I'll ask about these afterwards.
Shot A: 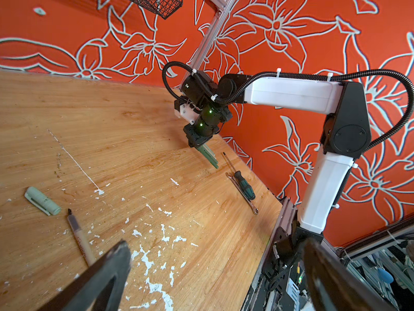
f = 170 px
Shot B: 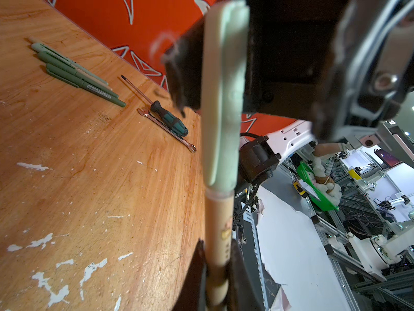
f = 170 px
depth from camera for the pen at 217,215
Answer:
66mm
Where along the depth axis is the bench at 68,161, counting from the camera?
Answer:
261mm
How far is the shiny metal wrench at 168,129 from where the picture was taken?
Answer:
437mm
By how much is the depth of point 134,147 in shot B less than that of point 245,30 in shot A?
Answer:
377mm
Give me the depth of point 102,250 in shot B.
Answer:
227mm
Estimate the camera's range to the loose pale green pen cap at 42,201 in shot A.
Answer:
294mm
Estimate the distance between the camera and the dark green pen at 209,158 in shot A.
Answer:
632mm
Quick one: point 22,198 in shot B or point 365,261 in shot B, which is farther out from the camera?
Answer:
point 365,261 in shot B
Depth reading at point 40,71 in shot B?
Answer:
314mm
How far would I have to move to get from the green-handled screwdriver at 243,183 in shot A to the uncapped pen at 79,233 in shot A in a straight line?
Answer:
470mm
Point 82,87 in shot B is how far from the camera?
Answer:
350mm
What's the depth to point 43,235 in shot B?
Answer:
203mm
